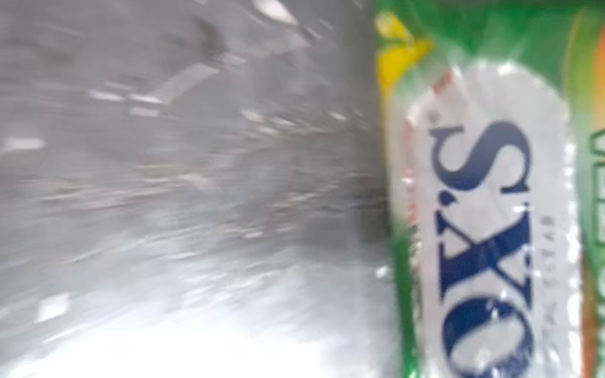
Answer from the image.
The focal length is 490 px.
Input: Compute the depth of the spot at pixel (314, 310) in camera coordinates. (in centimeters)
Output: It's about 14.8 cm away.
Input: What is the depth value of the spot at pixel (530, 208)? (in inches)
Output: I'd estimate 4.3 in.
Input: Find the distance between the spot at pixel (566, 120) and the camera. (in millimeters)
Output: It's about 105 mm away.
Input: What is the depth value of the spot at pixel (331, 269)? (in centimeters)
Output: Around 14.6 cm.
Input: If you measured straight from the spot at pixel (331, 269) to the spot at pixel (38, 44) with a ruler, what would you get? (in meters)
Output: Straight line: 0.102 m.
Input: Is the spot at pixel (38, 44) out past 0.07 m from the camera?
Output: yes
